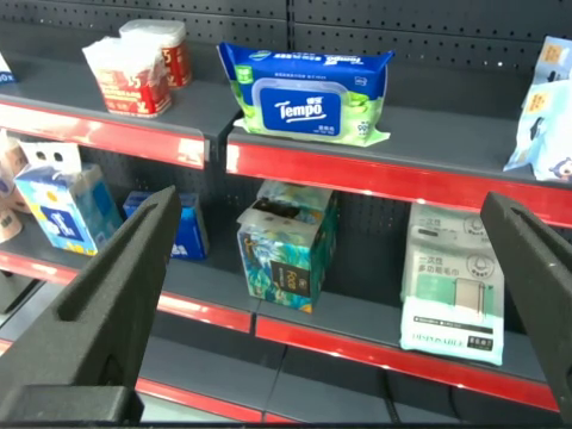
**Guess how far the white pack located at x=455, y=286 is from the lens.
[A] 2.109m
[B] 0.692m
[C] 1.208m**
[B]

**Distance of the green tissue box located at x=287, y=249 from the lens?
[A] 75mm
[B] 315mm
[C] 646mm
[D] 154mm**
[C]

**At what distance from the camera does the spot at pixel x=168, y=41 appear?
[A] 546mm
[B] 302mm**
[A]

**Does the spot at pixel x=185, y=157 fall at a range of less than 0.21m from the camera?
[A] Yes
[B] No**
[B]

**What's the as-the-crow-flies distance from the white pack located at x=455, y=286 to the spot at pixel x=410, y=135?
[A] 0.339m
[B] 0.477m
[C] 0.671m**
[A]

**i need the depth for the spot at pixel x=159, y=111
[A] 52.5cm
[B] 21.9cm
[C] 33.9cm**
[A]

